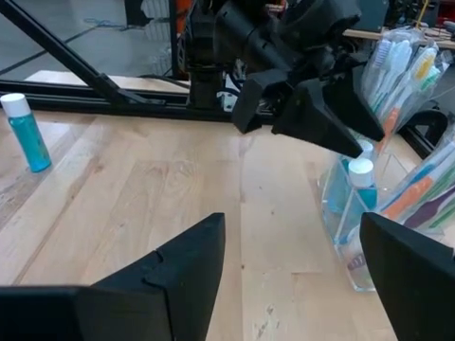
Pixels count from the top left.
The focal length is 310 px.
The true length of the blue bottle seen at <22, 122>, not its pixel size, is 9cm.
